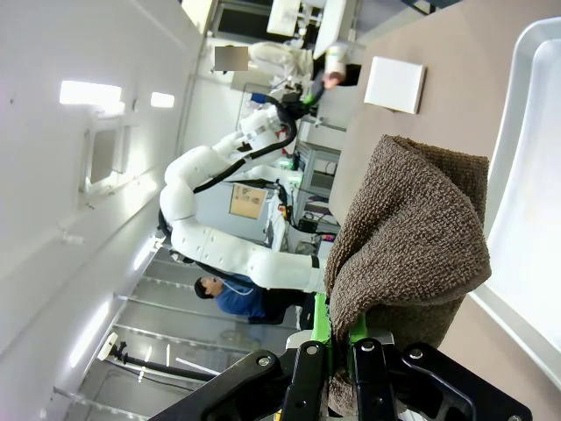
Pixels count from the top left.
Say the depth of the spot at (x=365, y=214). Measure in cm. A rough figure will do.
About 12 cm from the camera.
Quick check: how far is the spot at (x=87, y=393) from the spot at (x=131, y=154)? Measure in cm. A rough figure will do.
Somewhere around 268 cm.
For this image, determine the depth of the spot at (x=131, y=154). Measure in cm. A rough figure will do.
351 cm.
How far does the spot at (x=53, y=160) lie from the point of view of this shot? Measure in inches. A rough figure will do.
Depth: 79 in.
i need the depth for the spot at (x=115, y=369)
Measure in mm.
2734 mm from the camera.
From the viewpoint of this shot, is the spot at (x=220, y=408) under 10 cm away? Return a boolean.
true
